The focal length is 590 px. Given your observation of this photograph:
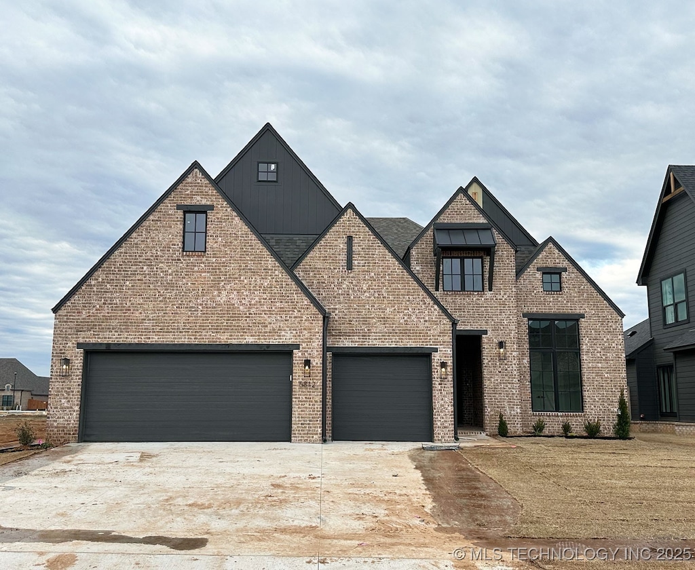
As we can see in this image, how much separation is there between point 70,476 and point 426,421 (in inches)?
373

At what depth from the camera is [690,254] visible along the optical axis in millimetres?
22188

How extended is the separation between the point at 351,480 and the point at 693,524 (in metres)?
5.51

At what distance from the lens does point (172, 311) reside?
16.2 m

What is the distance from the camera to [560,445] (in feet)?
56.1

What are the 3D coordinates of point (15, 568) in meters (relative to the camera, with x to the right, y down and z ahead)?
(-3.51, 3.00, 6.19)

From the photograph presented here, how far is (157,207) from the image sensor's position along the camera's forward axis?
16578mm

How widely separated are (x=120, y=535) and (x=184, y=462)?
5.37 metres

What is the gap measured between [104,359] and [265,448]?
519cm

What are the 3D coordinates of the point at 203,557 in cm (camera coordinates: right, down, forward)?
(-162, 305, 655)

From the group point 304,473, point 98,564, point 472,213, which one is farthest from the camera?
point 472,213

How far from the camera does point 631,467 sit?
12.8 metres

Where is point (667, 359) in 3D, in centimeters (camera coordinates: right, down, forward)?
(1295, 301, 2369)

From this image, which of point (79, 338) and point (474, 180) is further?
point (474, 180)

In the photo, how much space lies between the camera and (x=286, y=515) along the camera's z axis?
27.6 ft

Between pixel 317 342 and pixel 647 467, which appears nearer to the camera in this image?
pixel 647 467

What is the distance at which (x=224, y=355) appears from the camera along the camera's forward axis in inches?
641

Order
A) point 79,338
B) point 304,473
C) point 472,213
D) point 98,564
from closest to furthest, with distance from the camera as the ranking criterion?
point 98,564
point 304,473
point 79,338
point 472,213

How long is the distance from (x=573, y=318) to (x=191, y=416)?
1383cm

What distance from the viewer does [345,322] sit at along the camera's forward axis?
1722 centimetres

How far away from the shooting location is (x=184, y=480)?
1067 centimetres

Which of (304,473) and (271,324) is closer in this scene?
(304,473)

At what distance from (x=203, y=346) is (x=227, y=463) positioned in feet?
14.2
